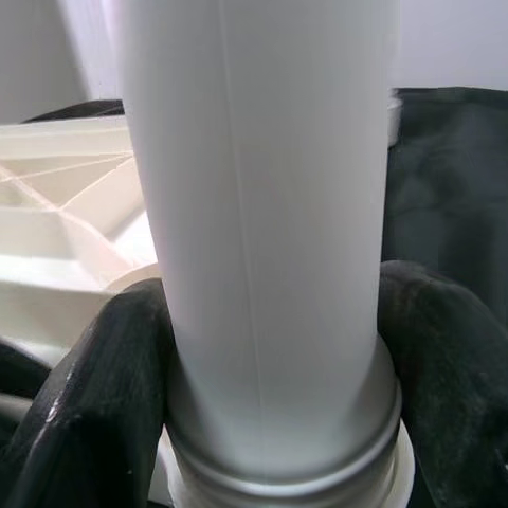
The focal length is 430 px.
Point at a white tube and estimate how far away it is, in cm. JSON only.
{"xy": [257, 100], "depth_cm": 5.4}
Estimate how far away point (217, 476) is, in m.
0.071
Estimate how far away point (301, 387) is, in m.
0.065
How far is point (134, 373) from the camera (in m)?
0.062
